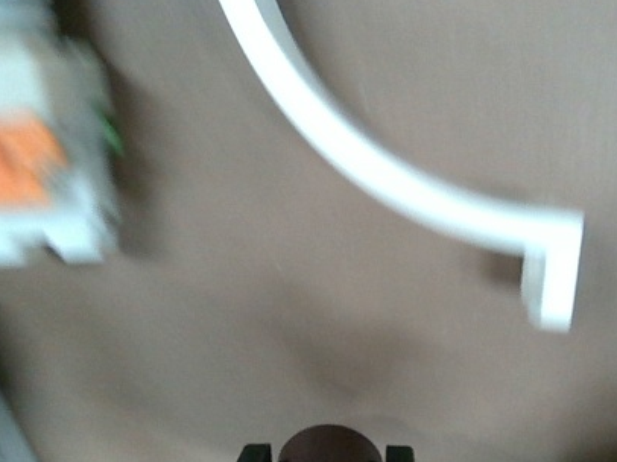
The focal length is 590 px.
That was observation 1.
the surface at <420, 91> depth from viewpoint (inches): 5.5
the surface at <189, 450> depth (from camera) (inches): 7.0
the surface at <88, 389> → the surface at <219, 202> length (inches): 2.9
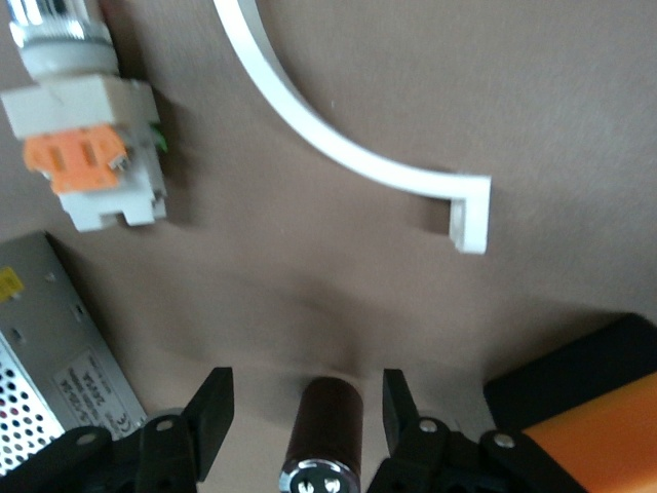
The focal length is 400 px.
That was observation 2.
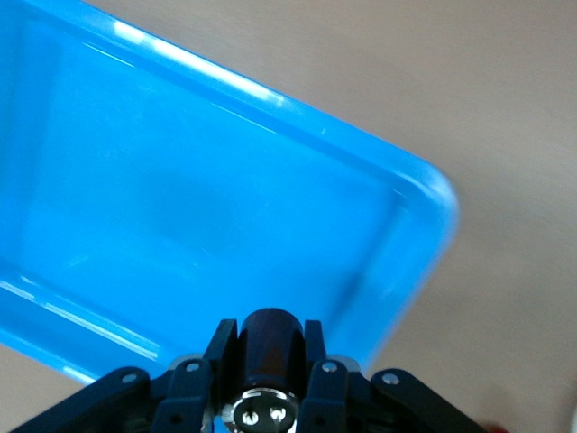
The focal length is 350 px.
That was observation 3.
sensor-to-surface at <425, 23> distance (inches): 8.0
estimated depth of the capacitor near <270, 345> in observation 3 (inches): 5.3
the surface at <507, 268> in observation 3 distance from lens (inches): 9.3
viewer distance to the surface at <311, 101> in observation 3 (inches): 8.8
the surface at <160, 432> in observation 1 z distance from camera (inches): 7.0
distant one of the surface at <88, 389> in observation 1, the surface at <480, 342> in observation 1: surface at <88, 389> in observation 1
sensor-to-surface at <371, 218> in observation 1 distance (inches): 5.9
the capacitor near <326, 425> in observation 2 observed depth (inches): 5.7
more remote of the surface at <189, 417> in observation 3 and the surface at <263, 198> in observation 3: surface at <263, 198> in observation 3
